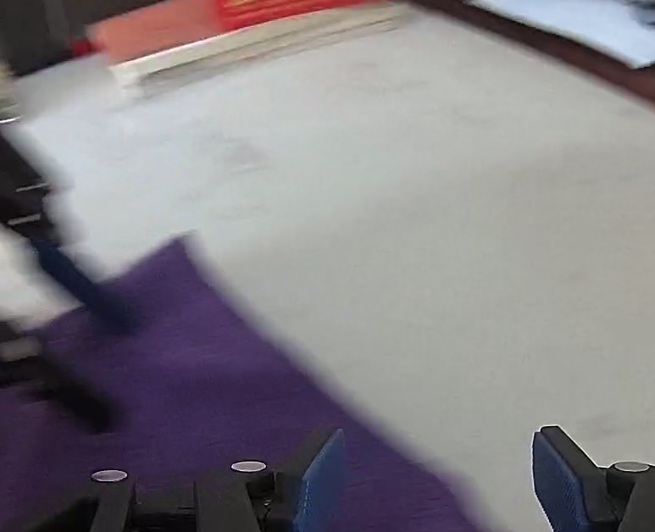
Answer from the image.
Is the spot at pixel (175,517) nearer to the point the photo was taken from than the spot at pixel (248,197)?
Yes
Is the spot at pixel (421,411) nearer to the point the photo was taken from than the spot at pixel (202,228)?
Yes
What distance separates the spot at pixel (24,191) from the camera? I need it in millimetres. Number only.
223
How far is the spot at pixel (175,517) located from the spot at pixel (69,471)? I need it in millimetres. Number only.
159
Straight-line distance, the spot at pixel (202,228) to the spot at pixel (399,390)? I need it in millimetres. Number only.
156
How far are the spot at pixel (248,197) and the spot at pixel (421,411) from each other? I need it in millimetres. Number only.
178
